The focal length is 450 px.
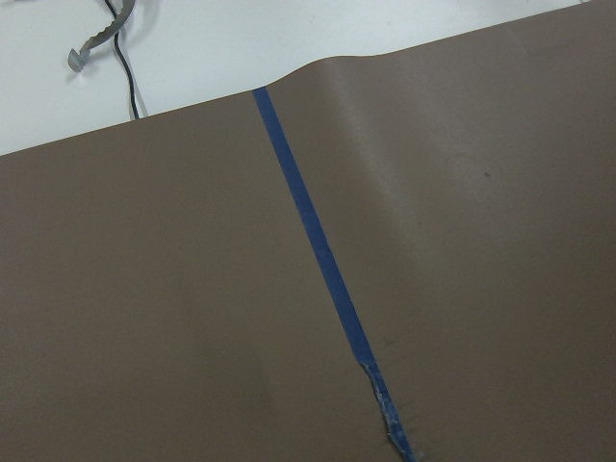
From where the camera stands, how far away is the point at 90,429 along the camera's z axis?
23.0 centimetres

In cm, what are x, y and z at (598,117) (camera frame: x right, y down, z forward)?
(20.5, -8.2, 31.5)

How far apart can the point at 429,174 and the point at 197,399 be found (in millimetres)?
195

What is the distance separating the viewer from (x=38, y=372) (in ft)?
0.79

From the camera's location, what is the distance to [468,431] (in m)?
0.23

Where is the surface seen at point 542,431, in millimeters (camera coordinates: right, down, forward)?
(122, 104, 233)

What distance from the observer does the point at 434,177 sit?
0.29 meters

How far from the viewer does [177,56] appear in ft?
1.52

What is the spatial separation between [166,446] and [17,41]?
449 millimetres

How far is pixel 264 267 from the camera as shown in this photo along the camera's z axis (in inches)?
10.47

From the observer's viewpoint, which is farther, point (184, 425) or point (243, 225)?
point (243, 225)

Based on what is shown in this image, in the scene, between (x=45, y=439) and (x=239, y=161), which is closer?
(x=45, y=439)

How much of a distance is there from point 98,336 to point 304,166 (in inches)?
6.26

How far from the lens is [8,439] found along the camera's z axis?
0.23 m

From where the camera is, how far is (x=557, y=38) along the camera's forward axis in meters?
0.34

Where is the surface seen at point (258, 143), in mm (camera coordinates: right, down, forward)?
(-34, -60, 300)

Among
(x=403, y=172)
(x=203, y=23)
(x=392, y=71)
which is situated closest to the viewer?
(x=403, y=172)

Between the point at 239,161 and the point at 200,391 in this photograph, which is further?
the point at 239,161

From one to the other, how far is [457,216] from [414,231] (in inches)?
1.20

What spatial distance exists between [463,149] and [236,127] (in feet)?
0.51

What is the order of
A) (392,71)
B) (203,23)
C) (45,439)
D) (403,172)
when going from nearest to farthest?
(45,439) < (403,172) < (392,71) < (203,23)

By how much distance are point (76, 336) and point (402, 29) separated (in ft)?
1.43

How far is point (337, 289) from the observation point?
10.29 inches
